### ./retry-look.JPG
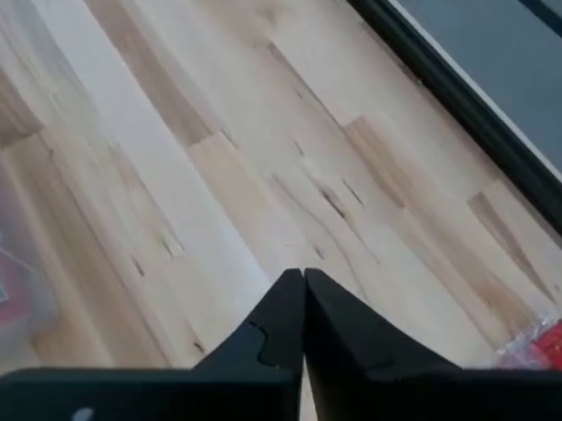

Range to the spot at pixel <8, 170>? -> About 33.6 cm.
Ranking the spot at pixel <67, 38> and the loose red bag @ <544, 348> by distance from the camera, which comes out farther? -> The spot at pixel <67, 38>.
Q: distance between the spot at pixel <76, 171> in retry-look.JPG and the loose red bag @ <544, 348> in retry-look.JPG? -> About 40.1 cm.
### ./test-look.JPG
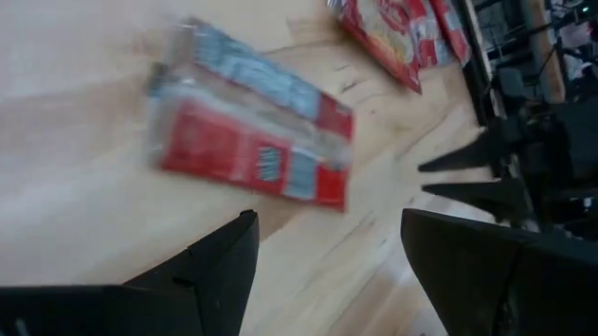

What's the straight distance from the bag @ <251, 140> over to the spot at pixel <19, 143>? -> About 12.6 cm.
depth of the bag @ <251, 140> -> About 22.3 cm.
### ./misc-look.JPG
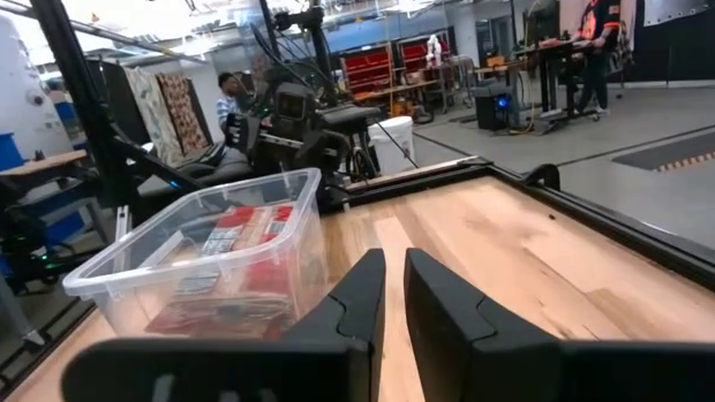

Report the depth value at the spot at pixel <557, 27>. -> About 494.0 cm.
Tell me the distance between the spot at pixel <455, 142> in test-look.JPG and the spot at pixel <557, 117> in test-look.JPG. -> About 31.4 cm.
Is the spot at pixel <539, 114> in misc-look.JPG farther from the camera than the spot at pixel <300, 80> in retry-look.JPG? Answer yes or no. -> Yes.
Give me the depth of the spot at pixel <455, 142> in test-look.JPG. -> About 53.9 cm.
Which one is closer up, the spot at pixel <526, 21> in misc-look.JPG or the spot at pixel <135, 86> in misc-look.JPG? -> The spot at pixel <135, 86> in misc-look.JPG.
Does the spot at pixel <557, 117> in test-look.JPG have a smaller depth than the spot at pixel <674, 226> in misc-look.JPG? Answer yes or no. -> Yes.
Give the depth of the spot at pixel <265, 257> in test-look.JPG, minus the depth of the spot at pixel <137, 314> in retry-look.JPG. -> -7.5 cm.
